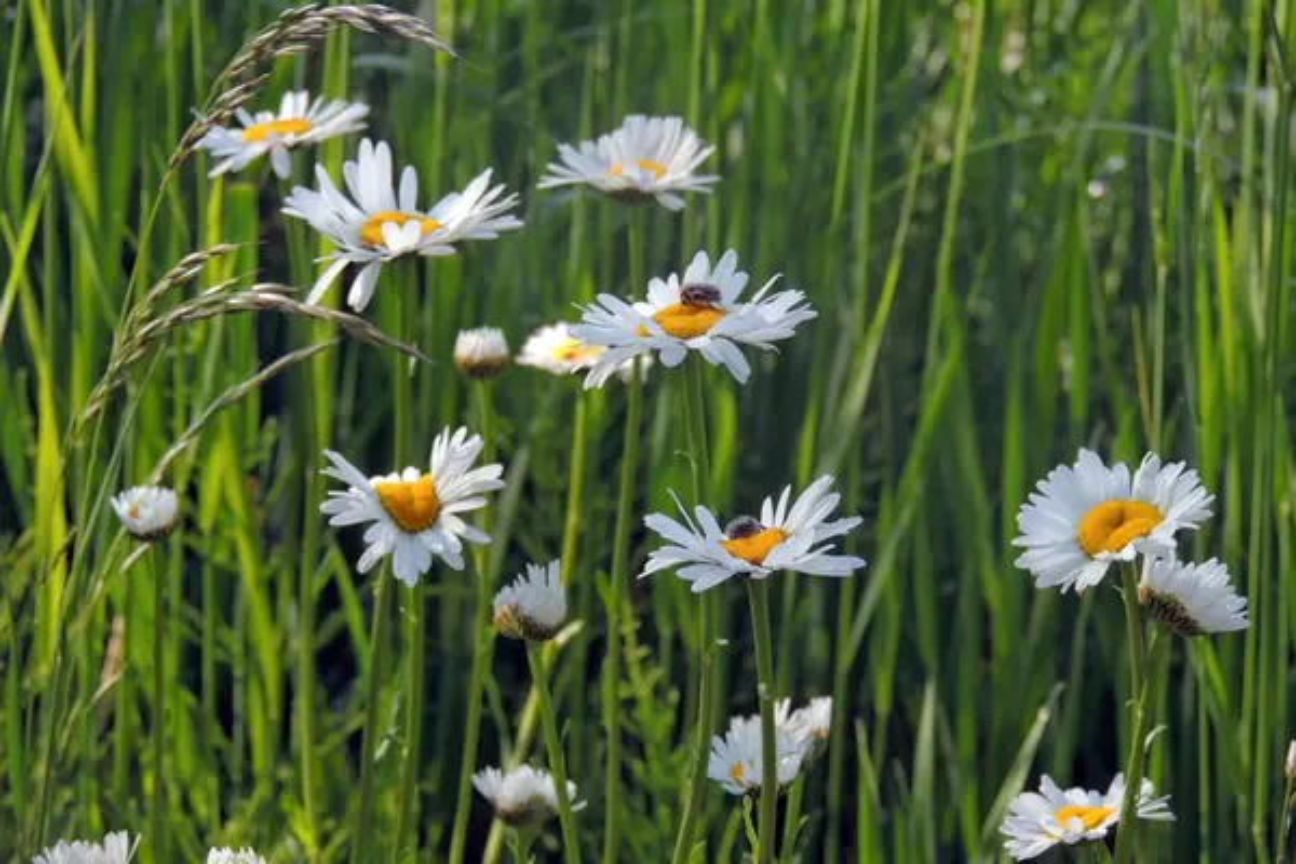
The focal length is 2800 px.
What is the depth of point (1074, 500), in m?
0.561
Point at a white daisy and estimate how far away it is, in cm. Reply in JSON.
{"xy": [692, 320], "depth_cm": 57.5}
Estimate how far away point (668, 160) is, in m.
0.736
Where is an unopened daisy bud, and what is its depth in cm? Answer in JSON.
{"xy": [521, 795], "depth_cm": 62.4}
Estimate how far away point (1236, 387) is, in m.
0.762
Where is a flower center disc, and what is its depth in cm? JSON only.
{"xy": [1115, 525], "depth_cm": 55.7}
